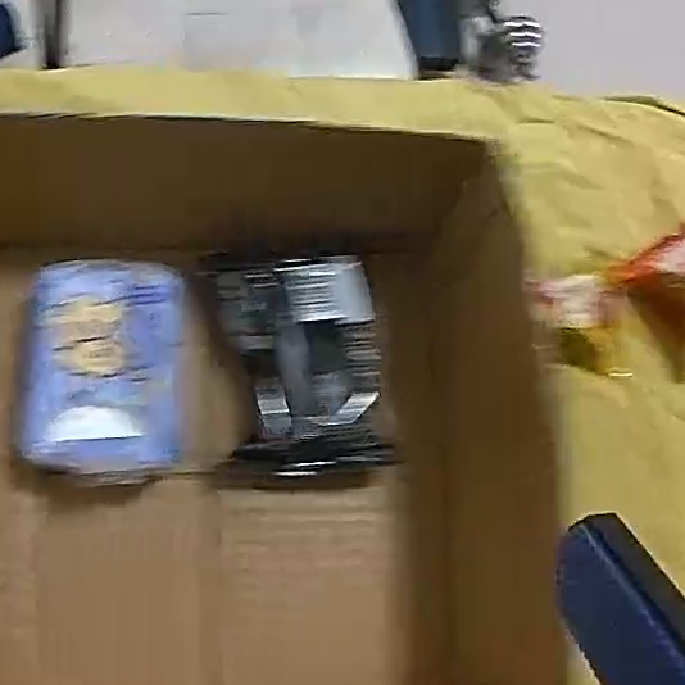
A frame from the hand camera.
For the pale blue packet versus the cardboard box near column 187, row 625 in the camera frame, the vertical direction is up.
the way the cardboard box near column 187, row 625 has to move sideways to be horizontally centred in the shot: right.
